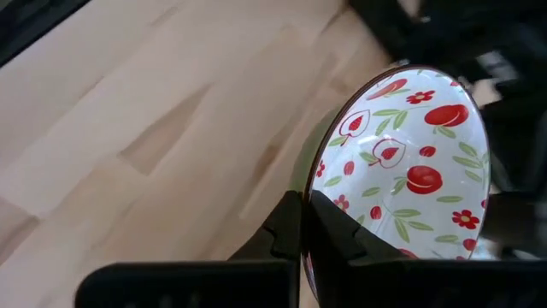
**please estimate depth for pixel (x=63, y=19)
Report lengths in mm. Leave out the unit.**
230

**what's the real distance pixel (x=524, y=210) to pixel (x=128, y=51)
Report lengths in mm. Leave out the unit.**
591

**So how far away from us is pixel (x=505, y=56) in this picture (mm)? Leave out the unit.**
221

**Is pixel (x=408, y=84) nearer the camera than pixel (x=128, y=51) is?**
yep

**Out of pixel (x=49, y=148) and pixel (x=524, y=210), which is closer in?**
pixel (x=49, y=148)

